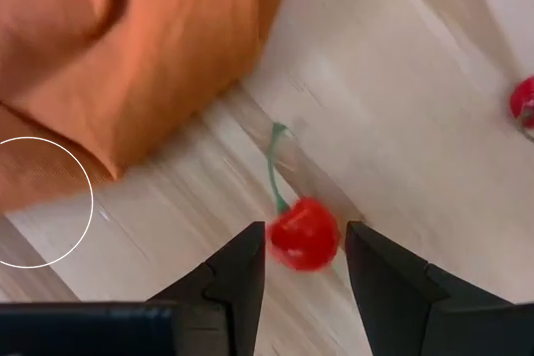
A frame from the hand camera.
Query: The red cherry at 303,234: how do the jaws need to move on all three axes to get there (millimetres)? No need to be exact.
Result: left 3 / up 0 / forward 2
